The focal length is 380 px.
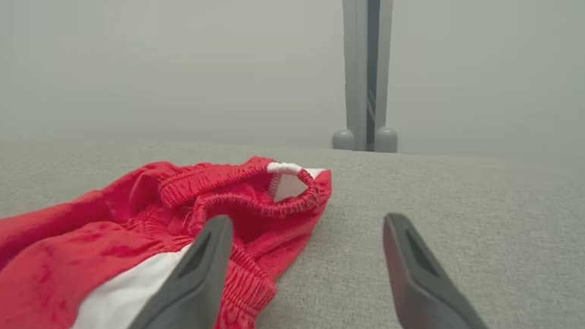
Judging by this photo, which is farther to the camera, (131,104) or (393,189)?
(131,104)

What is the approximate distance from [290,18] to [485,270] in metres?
0.49

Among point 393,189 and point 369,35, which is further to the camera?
point 369,35

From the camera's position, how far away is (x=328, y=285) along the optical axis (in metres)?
0.22

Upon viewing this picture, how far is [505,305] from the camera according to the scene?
0.643 feet

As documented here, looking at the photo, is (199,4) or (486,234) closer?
(486,234)

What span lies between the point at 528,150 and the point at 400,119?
0.22 metres

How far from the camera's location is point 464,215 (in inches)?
10.51

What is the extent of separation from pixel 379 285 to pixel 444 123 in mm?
489

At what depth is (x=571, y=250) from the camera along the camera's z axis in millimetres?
228

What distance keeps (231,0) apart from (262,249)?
0.49 meters

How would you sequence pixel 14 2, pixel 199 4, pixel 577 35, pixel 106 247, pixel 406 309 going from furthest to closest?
pixel 14 2 → pixel 199 4 → pixel 577 35 → pixel 106 247 → pixel 406 309

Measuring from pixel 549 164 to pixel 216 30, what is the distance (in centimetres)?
51.7

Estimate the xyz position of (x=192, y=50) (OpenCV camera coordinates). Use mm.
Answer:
(-171, -195, 664)

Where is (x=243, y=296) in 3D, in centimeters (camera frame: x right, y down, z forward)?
(-2.2, 5.9, 16.4)

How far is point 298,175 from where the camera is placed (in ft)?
0.72

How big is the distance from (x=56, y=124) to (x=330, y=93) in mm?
606

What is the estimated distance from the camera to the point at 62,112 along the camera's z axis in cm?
80.7

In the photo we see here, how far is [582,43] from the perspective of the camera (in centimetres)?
51.4

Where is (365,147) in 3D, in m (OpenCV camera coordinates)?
(0.134, -0.032, 0.695)

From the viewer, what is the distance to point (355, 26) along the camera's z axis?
22.99 inches

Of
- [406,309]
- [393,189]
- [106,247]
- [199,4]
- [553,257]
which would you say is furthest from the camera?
[199,4]

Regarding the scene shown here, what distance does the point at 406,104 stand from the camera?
636 millimetres
